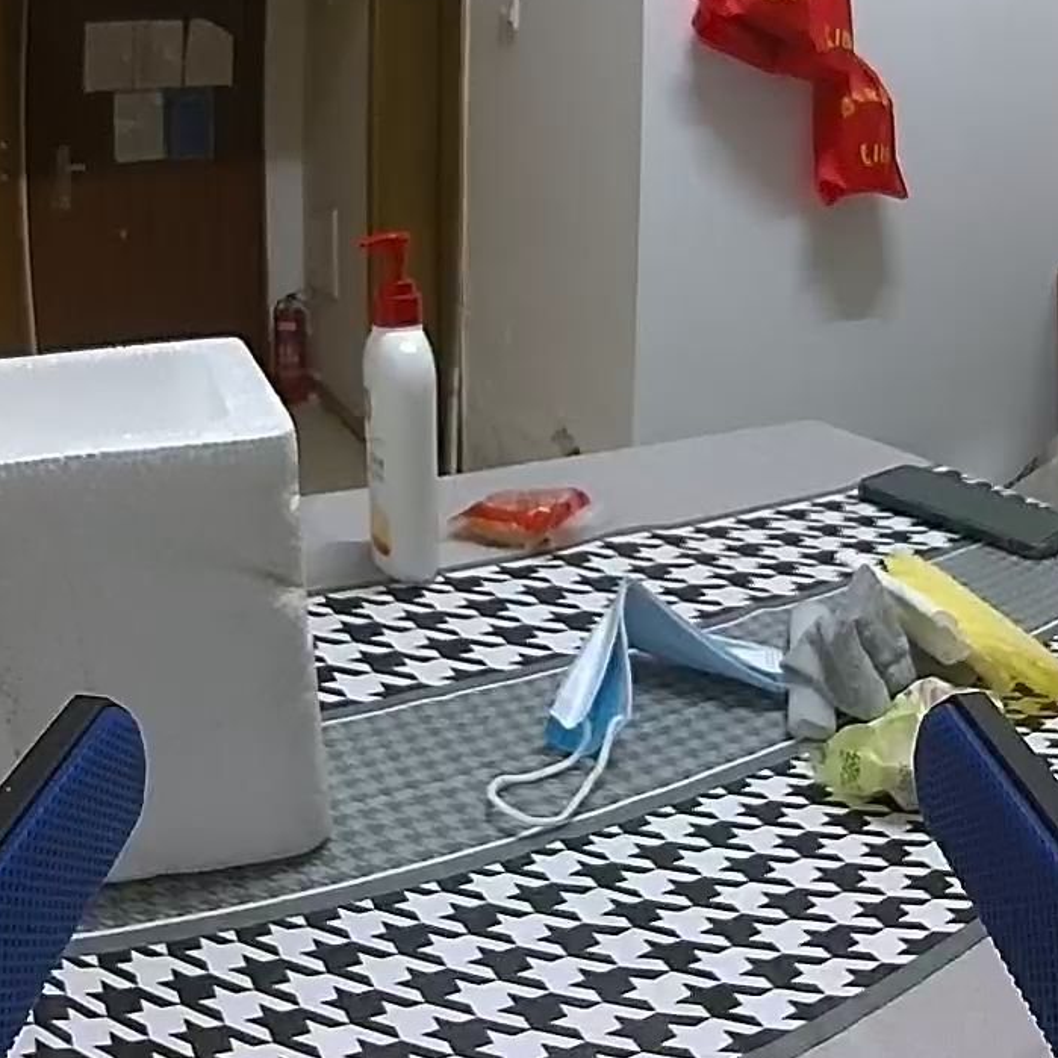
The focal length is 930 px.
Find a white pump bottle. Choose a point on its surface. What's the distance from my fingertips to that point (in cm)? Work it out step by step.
Where the fingertips would meet: at (524, 671), depth ≈ 13.1 cm
White pump bottle: at (403, 436), depth ≈ 51.6 cm
Forward = object depth - fingertip depth = 51.6 - 13.1 = 38.5 cm
Right of the fingertips ≈ -6.8 cm
Down from the fingertips ≈ -3.0 cm
Straight-line distance = √(forward² + right² + down²) = √(38.5² + (-6.8)² + (-3.0)²) = 39.2 cm
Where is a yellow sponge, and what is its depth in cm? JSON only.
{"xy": [983, 625], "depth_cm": 39.6}
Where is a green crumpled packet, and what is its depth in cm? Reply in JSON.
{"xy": [869, 746], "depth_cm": 33.3}
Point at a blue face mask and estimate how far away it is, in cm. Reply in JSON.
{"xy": [594, 684], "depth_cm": 38.1}
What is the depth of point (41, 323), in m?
3.540
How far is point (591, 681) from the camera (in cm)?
38.3
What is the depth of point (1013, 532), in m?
0.578
